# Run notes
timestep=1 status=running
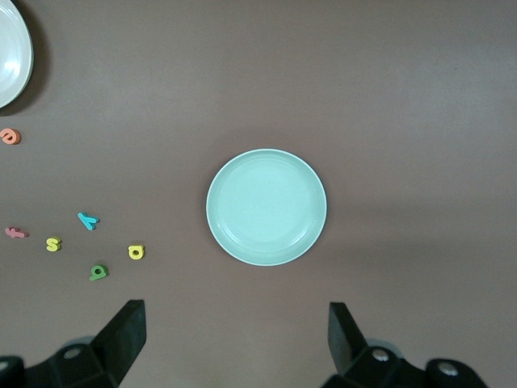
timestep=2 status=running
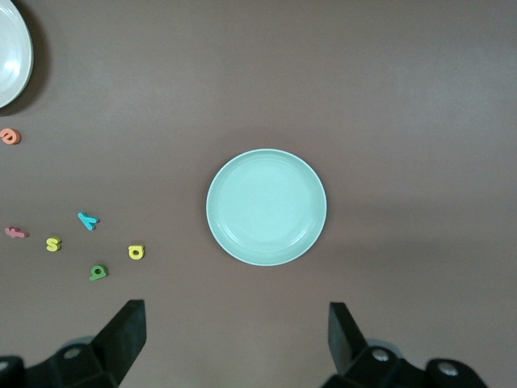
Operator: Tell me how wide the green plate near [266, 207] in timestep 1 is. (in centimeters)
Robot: ~20cm
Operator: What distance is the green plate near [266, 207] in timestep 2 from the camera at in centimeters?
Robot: ~54cm
